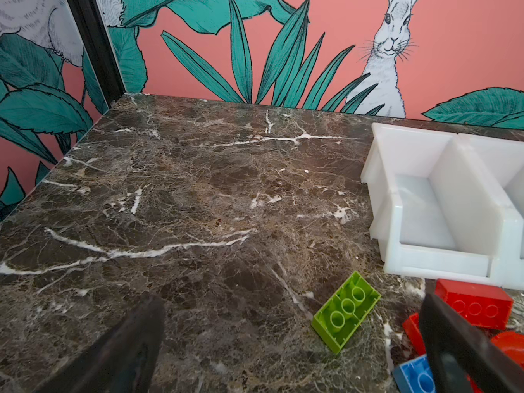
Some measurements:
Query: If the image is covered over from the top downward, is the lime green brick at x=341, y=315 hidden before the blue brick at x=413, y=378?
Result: yes
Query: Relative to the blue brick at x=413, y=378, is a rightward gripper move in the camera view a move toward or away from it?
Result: toward
